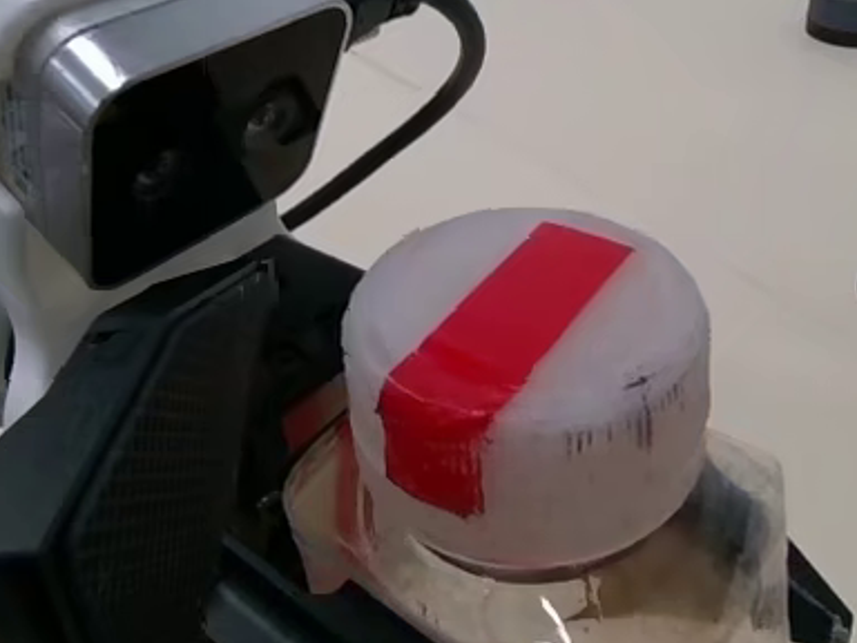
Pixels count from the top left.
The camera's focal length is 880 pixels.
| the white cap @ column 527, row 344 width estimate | 38 millimetres. |
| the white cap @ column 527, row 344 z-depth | 87 millimetres. |
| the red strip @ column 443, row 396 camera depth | 83 millimetres. |
